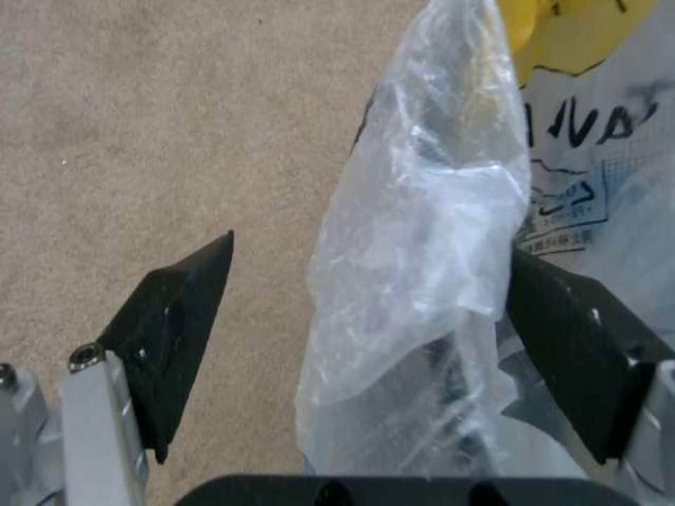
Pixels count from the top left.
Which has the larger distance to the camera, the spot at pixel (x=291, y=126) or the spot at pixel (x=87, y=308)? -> The spot at pixel (x=291, y=126)
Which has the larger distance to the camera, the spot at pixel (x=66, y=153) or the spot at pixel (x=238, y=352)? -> The spot at pixel (x=66, y=153)
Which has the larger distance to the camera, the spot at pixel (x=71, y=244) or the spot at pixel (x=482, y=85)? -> The spot at pixel (x=71, y=244)
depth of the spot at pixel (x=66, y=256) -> 372 mm
